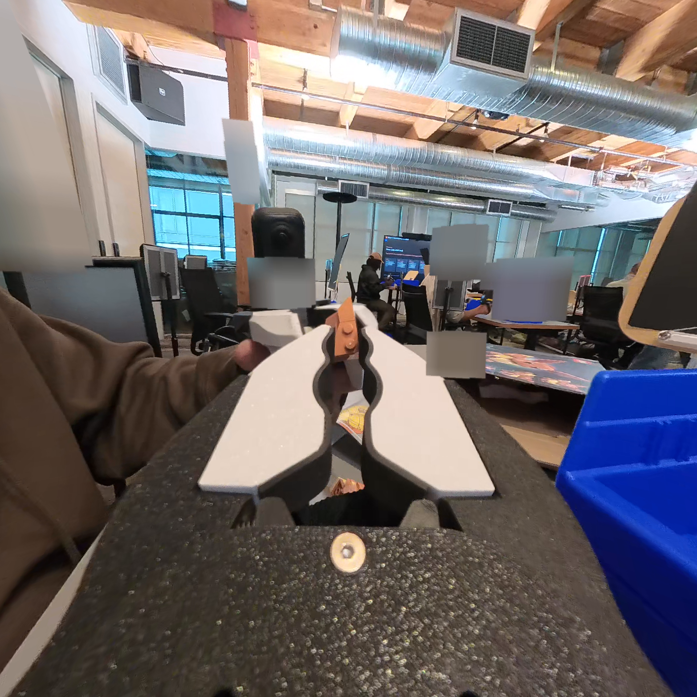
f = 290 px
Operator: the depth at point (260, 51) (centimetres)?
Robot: 263.6
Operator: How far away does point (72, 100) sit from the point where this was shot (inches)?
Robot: 92.2
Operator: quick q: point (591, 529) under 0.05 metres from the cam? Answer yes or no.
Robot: No.
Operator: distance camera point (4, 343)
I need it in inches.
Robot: 10.0
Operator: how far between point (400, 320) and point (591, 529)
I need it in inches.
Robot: 166.5
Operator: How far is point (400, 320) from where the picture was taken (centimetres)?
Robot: 428.1
